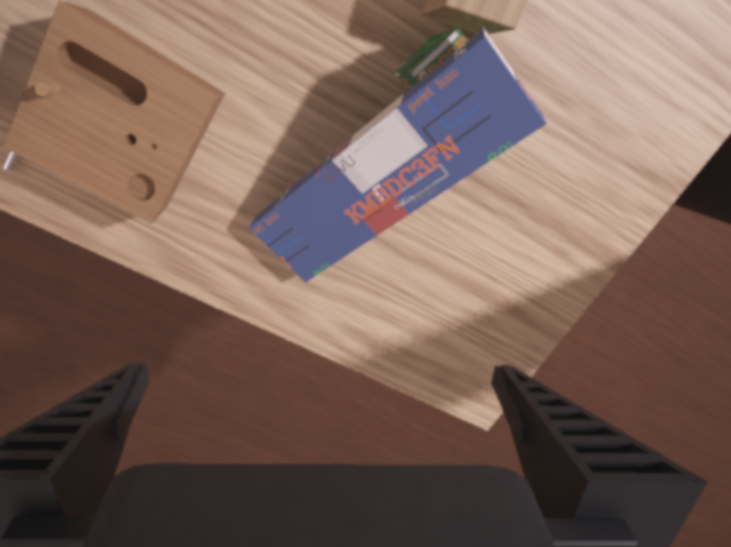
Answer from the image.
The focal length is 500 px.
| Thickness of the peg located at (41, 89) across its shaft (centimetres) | 0.7 |
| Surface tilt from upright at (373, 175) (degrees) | 69 |
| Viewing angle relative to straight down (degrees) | 24 |
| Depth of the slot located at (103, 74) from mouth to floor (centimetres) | 1.8 |
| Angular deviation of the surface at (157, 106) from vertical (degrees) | 90 |
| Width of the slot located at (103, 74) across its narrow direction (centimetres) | 1.6 |
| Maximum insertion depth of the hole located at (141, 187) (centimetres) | 0.7 |
